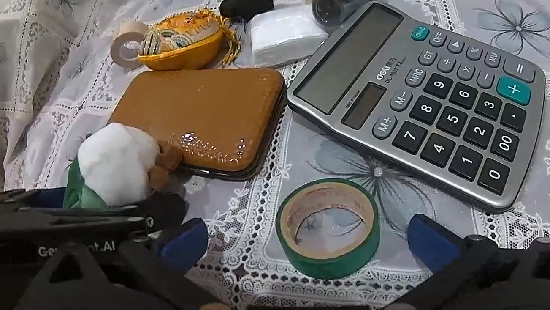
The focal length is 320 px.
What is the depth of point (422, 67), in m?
0.189
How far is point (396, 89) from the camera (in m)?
0.183
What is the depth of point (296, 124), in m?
0.198
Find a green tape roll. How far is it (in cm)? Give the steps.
Position in the image: (317, 196)
Endpoints: (283, 249), (376, 207)
Size in the image = sqrt((376 - 283)^2 + (249 - 207)^2) = 102 px
Actual size ≈ 4.6 cm
Distance from the camera = focal length * actual size / size in the image = 320 * 4.6 / 102 = 14.4 cm
